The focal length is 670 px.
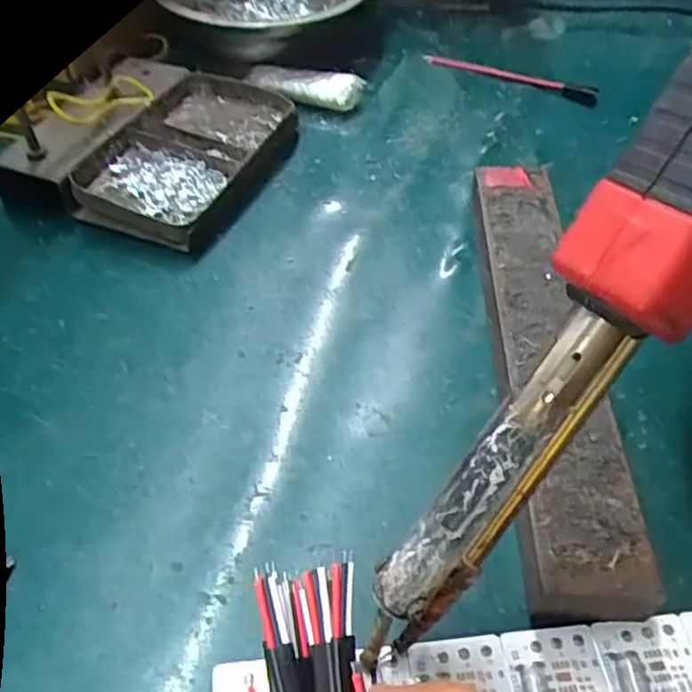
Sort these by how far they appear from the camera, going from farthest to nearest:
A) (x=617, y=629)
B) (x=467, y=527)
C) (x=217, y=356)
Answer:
(x=217, y=356) > (x=617, y=629) > (x=467, y=527)

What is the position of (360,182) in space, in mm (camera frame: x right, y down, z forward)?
(7, -77, 319)

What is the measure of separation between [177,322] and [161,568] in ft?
0.33

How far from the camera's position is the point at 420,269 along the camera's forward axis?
0.28 m

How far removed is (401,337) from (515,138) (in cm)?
15.2

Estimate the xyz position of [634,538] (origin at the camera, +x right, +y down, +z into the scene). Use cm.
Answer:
(7.8, 5.2, 18.2)

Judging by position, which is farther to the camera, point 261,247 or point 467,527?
point 261,247

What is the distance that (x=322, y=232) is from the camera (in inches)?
11.60

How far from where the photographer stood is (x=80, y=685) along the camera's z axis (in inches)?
6.88

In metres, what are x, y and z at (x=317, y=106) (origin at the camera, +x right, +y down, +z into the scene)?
(-0.015, -0.129, 0.362)

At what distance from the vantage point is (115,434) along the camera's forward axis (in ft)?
0.74

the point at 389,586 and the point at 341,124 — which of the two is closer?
the point at 389,586

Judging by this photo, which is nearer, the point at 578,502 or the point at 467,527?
the point at 467,527

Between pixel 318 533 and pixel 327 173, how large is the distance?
0.19 meters

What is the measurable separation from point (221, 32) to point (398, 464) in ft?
0.87

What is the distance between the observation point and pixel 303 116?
1.189 feet

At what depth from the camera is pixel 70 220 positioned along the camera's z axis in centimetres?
29.7

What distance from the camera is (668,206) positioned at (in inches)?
5.11

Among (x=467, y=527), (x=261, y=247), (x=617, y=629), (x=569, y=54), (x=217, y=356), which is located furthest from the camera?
(x=569, y=54)

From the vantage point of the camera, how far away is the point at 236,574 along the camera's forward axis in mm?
193

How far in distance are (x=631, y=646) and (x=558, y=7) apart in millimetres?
399

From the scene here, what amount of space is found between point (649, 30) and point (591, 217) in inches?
14.40

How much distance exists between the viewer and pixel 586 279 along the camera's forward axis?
0.14m
